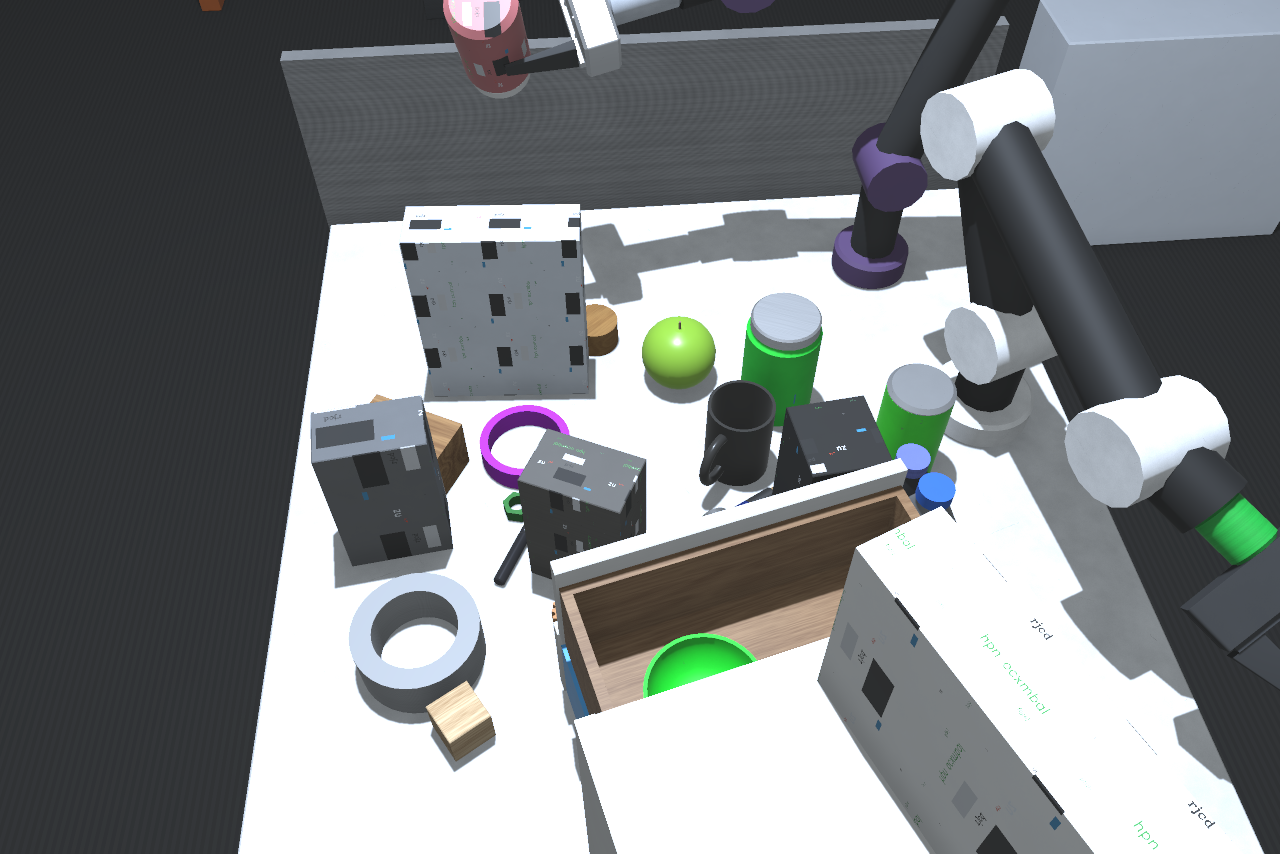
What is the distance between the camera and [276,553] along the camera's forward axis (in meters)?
2.093

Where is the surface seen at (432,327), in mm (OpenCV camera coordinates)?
(-211, -101, 1071)

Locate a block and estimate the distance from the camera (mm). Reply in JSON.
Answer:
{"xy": [461, 720], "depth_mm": 875}

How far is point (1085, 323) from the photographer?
33.40 inches

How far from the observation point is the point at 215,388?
2371 millimetres

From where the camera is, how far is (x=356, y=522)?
96.4 cm

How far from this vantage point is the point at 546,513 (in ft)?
3.014

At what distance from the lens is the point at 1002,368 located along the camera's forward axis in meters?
1.012

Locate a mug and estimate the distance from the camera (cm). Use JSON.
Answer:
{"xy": [737, 446], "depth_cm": 102.7}

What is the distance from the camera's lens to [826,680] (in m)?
0.651

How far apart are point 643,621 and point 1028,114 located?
56.3cm

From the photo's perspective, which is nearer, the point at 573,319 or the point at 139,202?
the point at 573,319

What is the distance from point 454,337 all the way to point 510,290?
0.091 metres

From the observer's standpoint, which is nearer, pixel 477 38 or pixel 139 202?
pixel 477 38

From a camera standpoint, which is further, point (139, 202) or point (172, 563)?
point (139, 202)

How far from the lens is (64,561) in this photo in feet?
6.831

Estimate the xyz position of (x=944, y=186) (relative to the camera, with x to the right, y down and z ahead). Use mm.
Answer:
(409, -323, 1414)

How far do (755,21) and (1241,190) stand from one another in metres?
1.533

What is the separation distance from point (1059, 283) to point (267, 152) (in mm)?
2562
